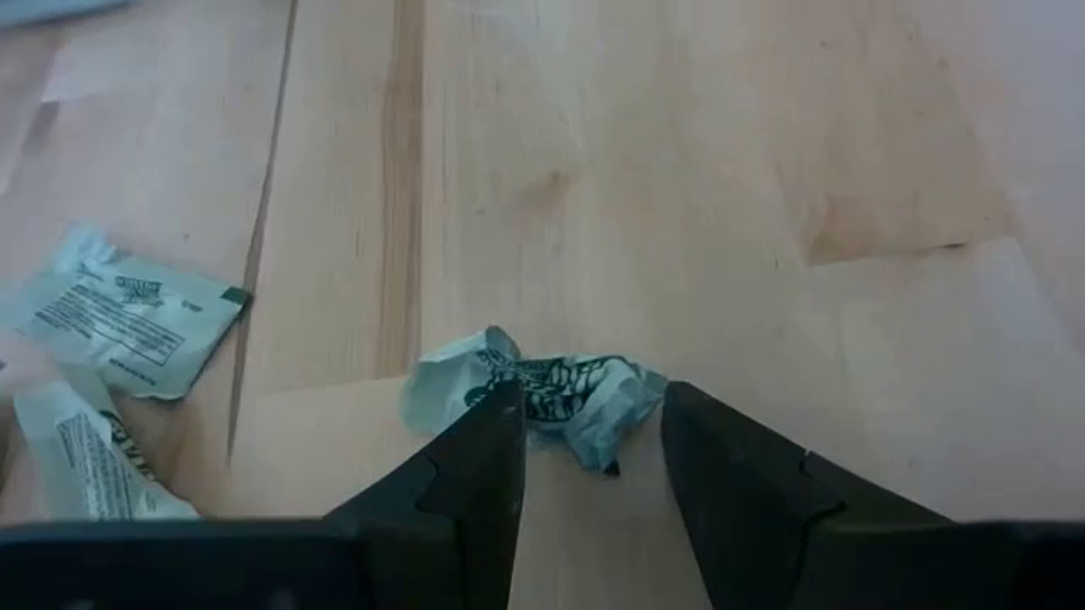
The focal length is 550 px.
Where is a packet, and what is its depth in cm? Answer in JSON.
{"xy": [126, 316], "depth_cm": 13.3}
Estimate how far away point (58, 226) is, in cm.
15.4
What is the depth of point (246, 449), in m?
0.12
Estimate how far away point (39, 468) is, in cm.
11.6
